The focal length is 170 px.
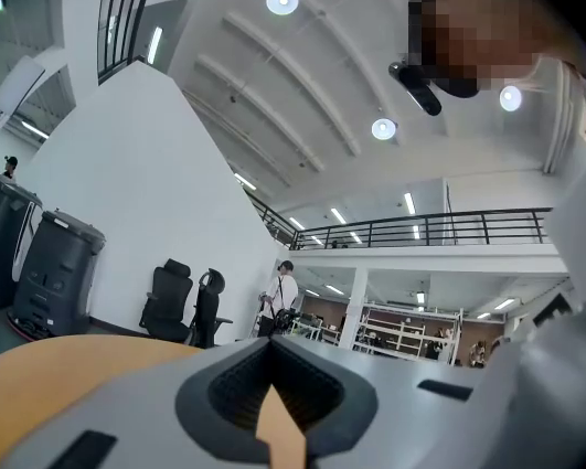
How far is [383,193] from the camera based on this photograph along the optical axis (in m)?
6.289

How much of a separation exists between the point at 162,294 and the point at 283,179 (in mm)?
7296

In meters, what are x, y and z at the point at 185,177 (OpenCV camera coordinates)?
(-1.440, -0.829, 1.983)

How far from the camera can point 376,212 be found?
290.28 inches

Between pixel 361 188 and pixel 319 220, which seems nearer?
pixel 361 188

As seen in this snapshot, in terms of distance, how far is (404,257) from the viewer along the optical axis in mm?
3430

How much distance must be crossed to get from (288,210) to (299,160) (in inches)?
91.79

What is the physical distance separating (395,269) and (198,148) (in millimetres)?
4455

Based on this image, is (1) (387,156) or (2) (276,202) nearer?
(1) (387,156)

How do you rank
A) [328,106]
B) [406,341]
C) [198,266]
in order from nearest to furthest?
[198,266], [328,106], [406,341]

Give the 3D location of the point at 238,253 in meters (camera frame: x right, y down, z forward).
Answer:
(-0.871, 0.297, 2.587)

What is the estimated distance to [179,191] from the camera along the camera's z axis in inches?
74.86

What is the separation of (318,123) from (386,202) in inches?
161.22

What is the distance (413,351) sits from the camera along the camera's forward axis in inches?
247.75

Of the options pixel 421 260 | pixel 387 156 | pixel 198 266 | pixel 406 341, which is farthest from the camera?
pixel 406 341

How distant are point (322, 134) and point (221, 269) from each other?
18.890 feet

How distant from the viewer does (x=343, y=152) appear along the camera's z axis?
6.166m

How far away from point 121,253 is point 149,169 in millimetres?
1090

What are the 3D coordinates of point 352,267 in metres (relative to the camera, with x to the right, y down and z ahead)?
(1.539, 0.825, 4.164)

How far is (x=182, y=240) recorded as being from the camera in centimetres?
189.1

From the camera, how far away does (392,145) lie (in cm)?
532.2

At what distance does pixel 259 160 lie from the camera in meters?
7.046

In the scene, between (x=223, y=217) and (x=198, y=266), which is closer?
(x=198, y=266)
